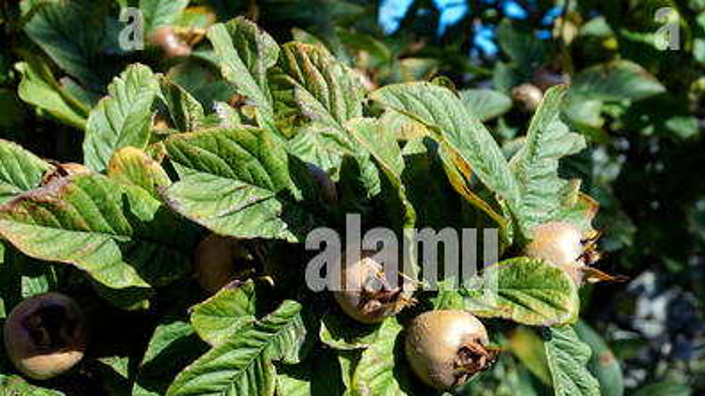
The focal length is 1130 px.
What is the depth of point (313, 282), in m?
0.448
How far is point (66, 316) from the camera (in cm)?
45.7
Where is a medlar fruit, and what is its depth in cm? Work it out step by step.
Pixel: (566, 250)
Edge pixels: (532, 231), (622, 280)
Size in the image = sqrt((622 - 532)^2 + (280 - 231)^2) = 102 px
True size ≈ 4.2 cm
Depth = focal length * true size / size in the image = 1130 * 4.2 / 102 = 46.5 cm
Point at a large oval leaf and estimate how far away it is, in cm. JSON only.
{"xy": [225, 389], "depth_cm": 43.9}
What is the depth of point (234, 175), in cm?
43.4
